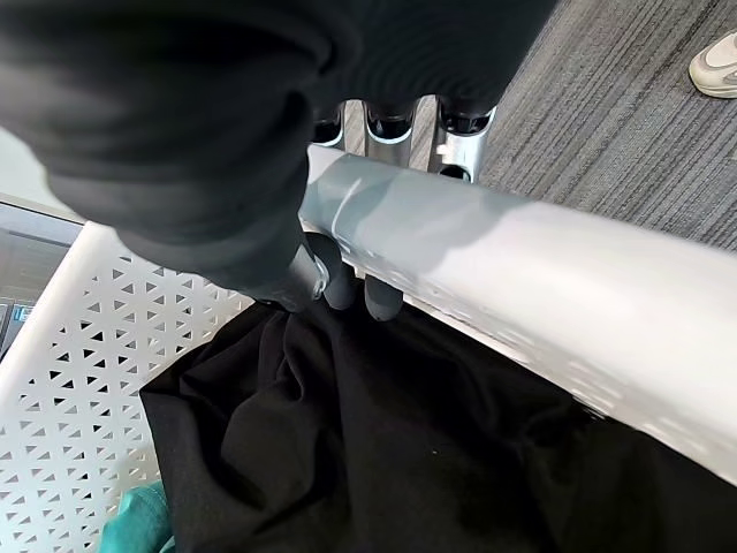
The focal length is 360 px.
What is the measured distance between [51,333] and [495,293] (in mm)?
186

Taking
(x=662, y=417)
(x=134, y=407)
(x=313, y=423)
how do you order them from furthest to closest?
(x=134, y=407) → (x=313, y=423) → (x=662, y=417)

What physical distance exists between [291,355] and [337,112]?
4.11 inches

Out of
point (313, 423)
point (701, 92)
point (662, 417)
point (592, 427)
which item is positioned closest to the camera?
point (662, 417)

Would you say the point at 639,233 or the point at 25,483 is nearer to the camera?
the point at 639,233

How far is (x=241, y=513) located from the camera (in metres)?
0.145

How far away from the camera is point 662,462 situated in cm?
10.0

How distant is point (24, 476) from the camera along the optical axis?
0.566ft

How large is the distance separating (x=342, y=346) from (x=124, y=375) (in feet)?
0.396

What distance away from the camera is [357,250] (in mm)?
107

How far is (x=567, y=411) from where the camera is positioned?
0.400 feet

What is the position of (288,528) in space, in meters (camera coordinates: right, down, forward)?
(-0.024, 0.090, 0.140)

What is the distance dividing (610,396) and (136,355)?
0.200m

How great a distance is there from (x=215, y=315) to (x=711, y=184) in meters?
0.766

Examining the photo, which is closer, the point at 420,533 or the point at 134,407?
the point at 420,533

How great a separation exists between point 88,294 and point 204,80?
0.534 ft

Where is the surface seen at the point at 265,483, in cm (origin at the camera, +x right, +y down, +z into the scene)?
(-3.5, 7.9, 15.1)

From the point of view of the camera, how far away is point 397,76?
65mm

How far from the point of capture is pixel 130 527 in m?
0.181

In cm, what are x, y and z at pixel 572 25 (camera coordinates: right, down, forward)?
(47.6, -57.2, 78.0)

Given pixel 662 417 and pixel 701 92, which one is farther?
pixel 701 92

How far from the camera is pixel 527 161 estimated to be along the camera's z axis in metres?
0.789

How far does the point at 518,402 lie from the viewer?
0.132 m
